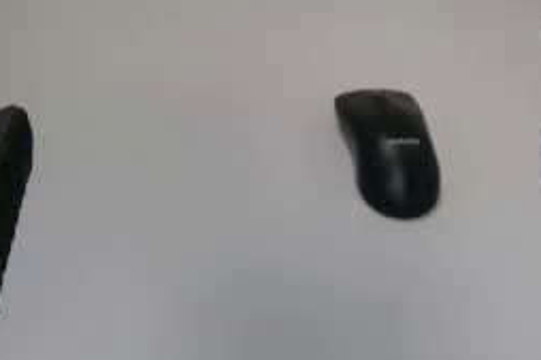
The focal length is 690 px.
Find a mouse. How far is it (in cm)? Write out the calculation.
Location: (380, 113)
Endpoints: (355, 163), (430, 140)
Apparent span = sqrt((430 - 355)**2 + (163 - 140)**2) = 78 px
True span ~ 5.1 cm
Depth = focal length * true span / apparent span = 690 * 5.1 / 78 = 45.1 cm
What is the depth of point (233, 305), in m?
0.39
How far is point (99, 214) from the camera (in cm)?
43.8
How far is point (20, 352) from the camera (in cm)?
36.5
